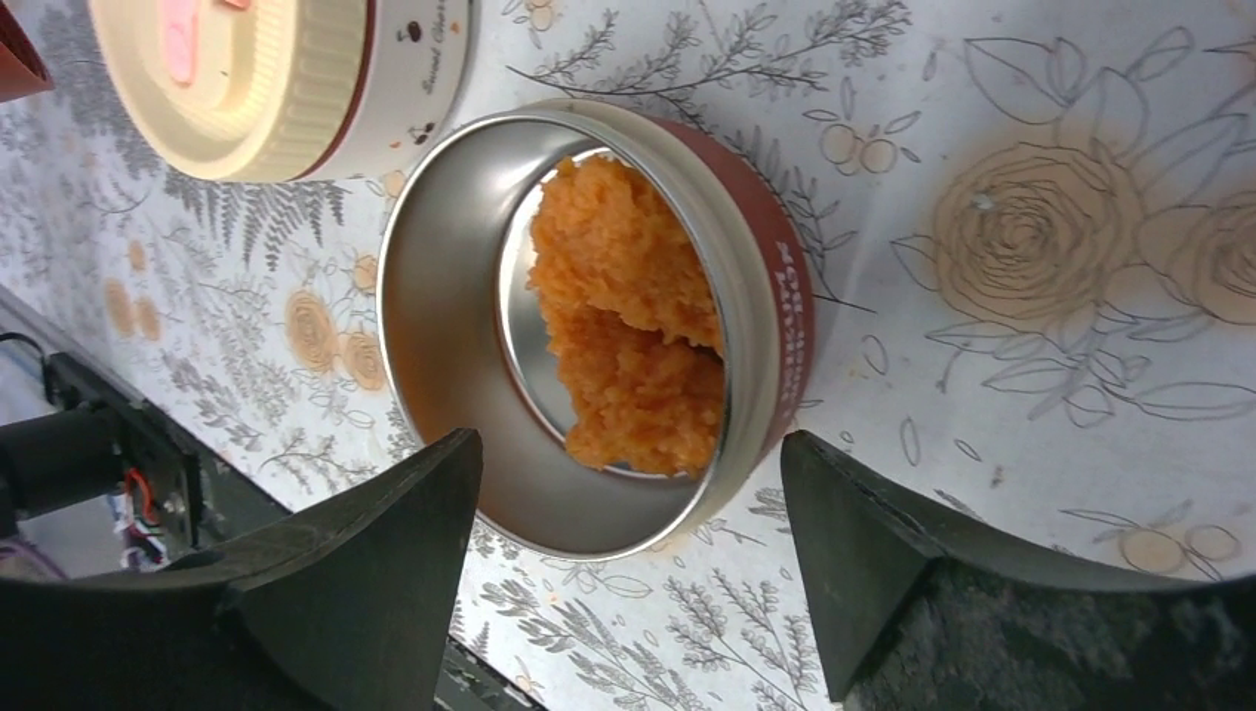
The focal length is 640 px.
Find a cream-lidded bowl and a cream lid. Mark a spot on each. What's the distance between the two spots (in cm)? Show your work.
Cream-lidded bowl: at (468, 362), depth ≈ 20.7 cm
Cream lid: at (233, 73), depth ≈ 18.2 cm
Gap in the image plane ≈ 10.3 cm
Depth gap = 20.7 − 18.2 = 2.5 cm
Straight-line distance = √(gap in the image plane² + depth gap²) = √(10.3² + 2.5²) = 10.6 cm
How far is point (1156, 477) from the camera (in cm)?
14.0
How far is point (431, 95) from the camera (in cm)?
20.9
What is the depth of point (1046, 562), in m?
0.073
